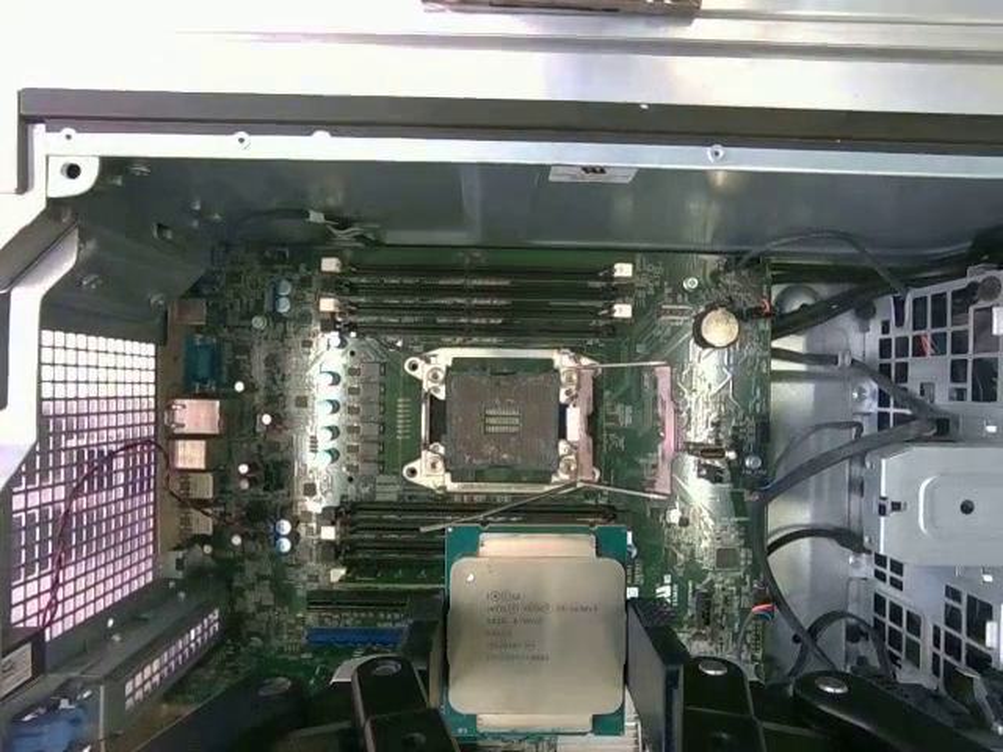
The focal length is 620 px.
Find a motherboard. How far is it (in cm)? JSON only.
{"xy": [387, 395], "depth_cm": 33.0}
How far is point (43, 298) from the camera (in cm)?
19.2
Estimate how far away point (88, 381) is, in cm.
24.0
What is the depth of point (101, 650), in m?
0.239
